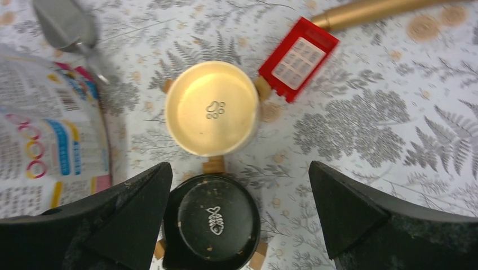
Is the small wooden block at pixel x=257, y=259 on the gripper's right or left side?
right
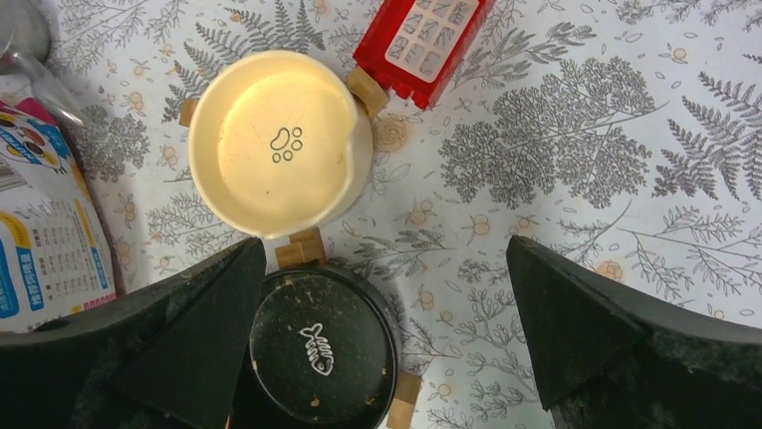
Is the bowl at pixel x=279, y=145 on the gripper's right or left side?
left
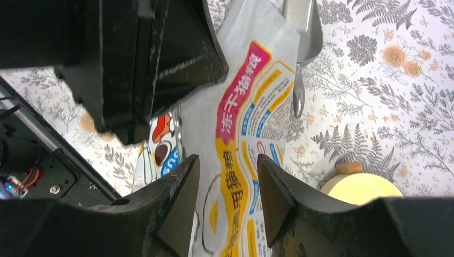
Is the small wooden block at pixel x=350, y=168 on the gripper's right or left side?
right
